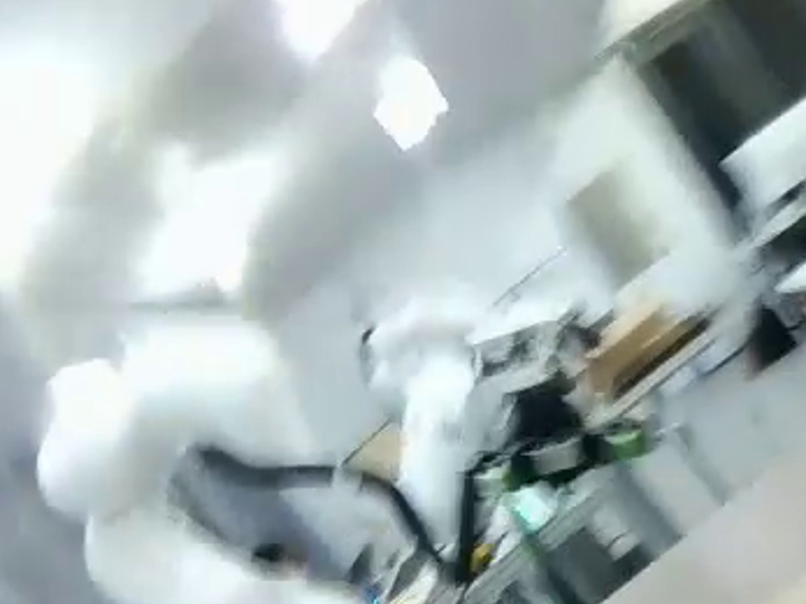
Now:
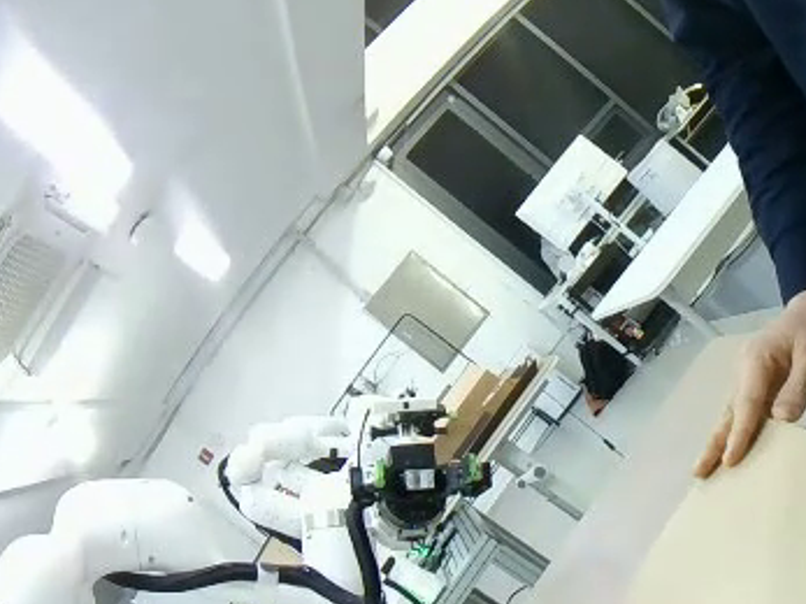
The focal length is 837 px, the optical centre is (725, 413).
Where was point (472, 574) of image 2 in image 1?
[585, 512]
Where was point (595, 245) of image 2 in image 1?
[796, 209]
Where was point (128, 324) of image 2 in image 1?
[311, 166]
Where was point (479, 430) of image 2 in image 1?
[632, 372]
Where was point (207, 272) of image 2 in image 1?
[400, 141]
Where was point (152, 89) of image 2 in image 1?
out of view
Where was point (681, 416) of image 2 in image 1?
out of view
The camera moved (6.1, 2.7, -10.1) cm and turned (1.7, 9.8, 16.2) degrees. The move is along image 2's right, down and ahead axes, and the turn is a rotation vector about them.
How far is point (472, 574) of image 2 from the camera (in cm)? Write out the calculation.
Match in image 1: (585, 512)
Lens distortion: too large to triangulate
Estimated depth ≈ 240.4 cm
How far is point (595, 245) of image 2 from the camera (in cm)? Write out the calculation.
Match in image 1: (796, 209)
Lens distortion: small
With the camera's turn undone = (796, 209) rotated by (-1.7, -9.8, -16.2) degrees = (598, 242)
Disparity in x = 598 − 595 = 3 px, too small to triangulate
Estimated depth ≈ 499.4 cm
